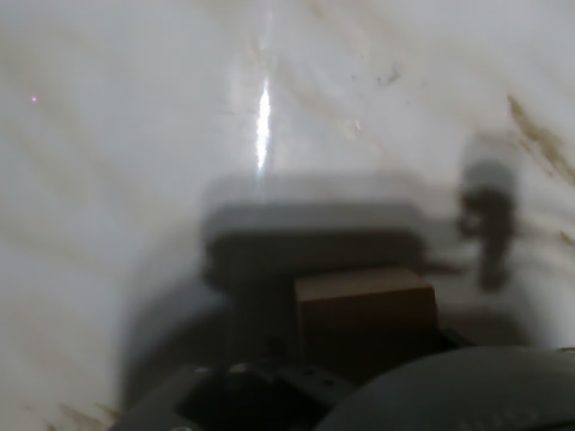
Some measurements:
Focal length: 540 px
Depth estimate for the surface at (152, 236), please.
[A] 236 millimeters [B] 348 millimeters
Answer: [A] 236 millimeters
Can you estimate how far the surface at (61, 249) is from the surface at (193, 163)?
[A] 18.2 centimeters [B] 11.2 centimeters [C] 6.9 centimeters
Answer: [C] 6.9 centimeters
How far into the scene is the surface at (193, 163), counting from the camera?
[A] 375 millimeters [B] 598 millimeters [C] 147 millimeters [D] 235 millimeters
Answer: [D] 235 millimeters
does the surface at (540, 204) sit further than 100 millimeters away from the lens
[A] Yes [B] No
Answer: [A] Yes
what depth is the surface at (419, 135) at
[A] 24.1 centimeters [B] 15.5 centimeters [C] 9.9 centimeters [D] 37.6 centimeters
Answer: [A] 24.1 centimeters
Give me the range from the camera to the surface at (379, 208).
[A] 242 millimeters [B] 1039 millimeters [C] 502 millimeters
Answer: [A] 242 millimeters
